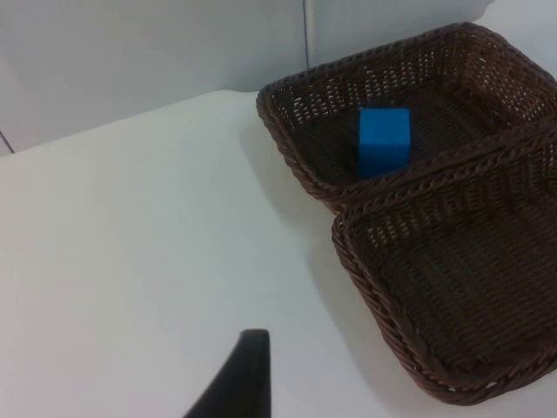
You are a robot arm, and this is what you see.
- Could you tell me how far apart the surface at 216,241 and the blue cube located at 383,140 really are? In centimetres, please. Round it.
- About 20cm
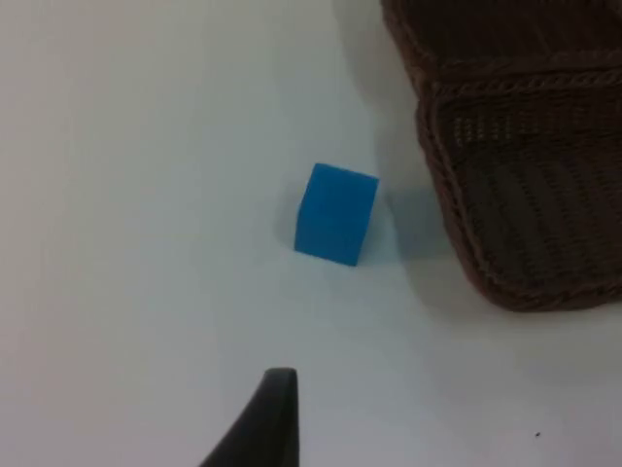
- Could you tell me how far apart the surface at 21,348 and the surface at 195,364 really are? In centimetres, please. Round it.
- About 12cm
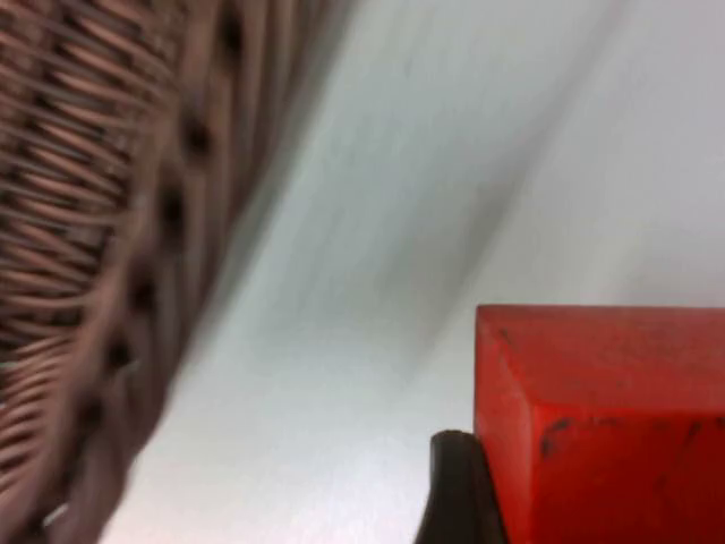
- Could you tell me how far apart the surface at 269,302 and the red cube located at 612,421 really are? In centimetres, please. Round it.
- About 10cm
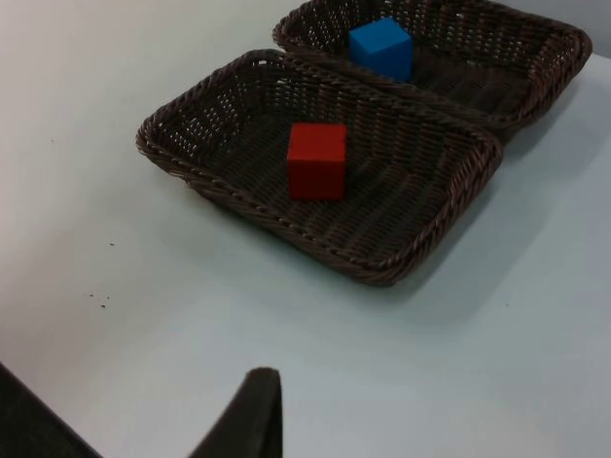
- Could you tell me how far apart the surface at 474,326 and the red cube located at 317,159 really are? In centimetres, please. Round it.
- About 19cm
